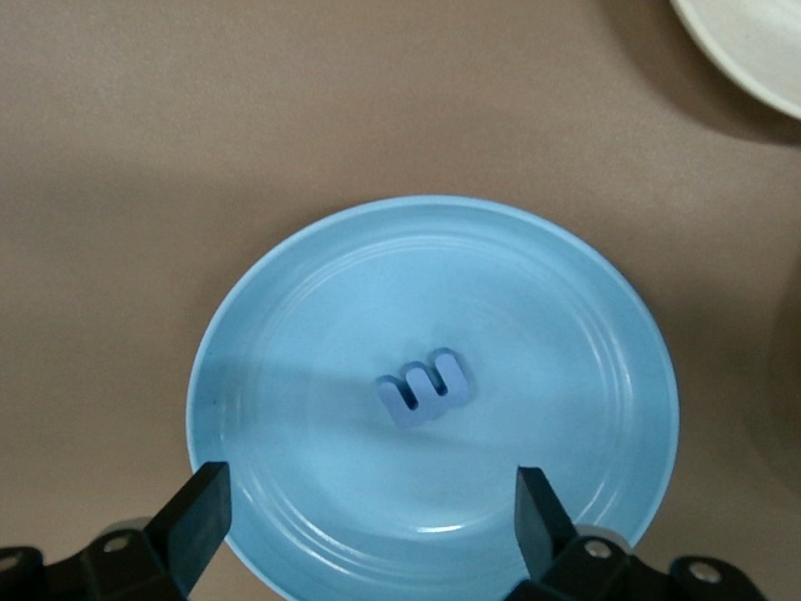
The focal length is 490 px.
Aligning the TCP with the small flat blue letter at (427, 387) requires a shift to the right.
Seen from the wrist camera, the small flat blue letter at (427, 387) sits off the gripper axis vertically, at 2.5 centimetres up.
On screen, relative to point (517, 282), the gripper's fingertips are lower.
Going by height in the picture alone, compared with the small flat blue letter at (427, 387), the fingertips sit lower.
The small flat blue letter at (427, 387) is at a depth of 20.3 centimetres.
